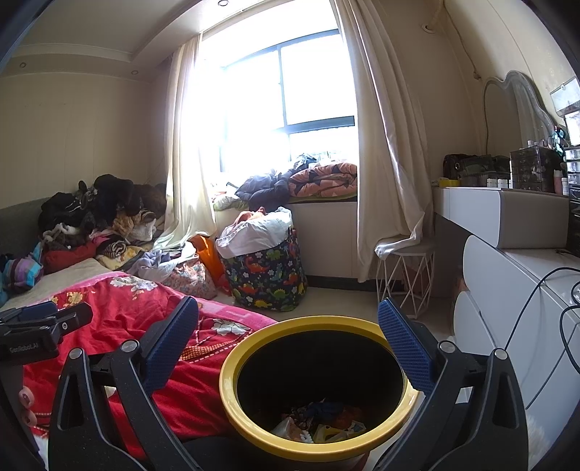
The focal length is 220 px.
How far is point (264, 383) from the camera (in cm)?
31.4
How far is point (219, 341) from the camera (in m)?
0.347
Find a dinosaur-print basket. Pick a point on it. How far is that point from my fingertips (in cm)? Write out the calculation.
Where the fingertips would meet: pixel (290, 299), depth ≈ 12.9 cm
Dinosaur-print basket: pixel (268, 278), depth ≈ 128.5 cm
Ahead = object depth − fingertip depth = 128.5 − 12.9 = 115.6 cm
Right of the fingertips ≈ -11.8 cm
Down from the fingertips ≈ 20.3 cm
Straight-line distance = √(ahead² + right² + down²) = √(115.6² + (-11.8)² + 20.3²) = 118.0 cm
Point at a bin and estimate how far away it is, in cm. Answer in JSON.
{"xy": [294, 362], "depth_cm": 35.8}
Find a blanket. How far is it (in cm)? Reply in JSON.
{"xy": [337, 179], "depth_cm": 143.6}
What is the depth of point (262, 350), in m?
0.330
